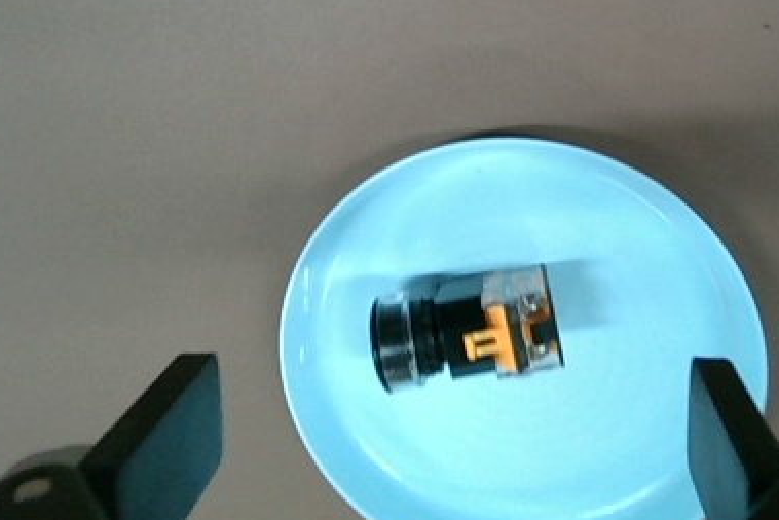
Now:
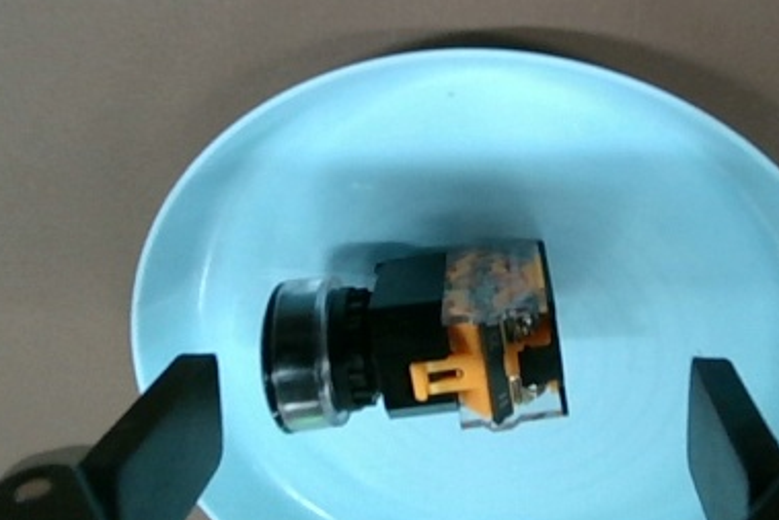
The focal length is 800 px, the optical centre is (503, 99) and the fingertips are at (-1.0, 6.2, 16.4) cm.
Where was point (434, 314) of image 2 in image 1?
[477, 303]
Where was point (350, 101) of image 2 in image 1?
[416, 179]
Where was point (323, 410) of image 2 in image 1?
[411, 374]
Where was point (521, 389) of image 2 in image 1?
[533, 349]
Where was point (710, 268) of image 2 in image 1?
[653, 273]
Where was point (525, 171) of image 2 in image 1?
[530, 216]
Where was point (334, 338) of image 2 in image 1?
[415, 327]
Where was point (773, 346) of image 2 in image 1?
[703, 325]
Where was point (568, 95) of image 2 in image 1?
[553, 165]
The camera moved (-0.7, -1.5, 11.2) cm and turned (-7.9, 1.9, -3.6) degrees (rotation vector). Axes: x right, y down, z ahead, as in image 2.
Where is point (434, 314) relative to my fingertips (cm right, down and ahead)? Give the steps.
In image 1: (477, 303)
Lens distortion: small
With the camera's turn undone = (477, 303) rotated by (7.9, -1.9, 3.6) degrees = (442, 186)
Disparity in y = 186 - 314 = -128 px
Pixels from centre = 186 - 99 = 87 px
Depth = (focal length * move down - pixels from centre * move ahead) / disparity = (800 * (-1.5) - 87 * 11.2) / (-128) = (-1200 - 974.4) / (-128) = -2174.4 / (-128) = 17.0 cm
Right of the camera = (x - centre x) * depth / focal length = (434 - 503) * 17.0 / 800 = -1.5 cm
Down from the camera = (y - centre y) * depth / focal length = (314 - 99) * 17.0 / 800 = 4.6 cm
Offset = (right, down, depth) - fingertips = (-1.5, 4.6, 17.0) - (-1.0, 6.2, 16.4) = (-0.5, -1.6, 0.6) cm
Between the fingers? maybe
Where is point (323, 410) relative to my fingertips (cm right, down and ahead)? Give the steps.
In image 1: (411, 374)
Lens distortion: small
With the camera's turn undone = (411, 374) rotated by (7.9, -1.9, 3.6) degrees = (375, 250)
Disparity in y = 250 - 410 = -160 px
Pixels from centre = 250 - 99 = 151 px
Depth = (focal length * move down - pixels from centre * move ahead) / disparity = (800 * (-1.5) - 151 * 11.2) / (-160) = (-1200 - 1691.2) / (-160) = -2891.2 / (-160) = 18.1 cm
Right of the camera = (x - centre x) * depth / focal length = (323 - 503) * 18.1 / 800 = -4.1 cm
Down from the camera = (y - centre y) * depth / focal length = (410 - 99) * 18.1 / 800 = 7.0 cm
Offset = (right, down, depth) - fingertips = (-4.1, 7.0, 18.1) - (-1.0, 6.2, 16.4) = (-3.1, 0.8, 1.7) cm
Between the fingers? no
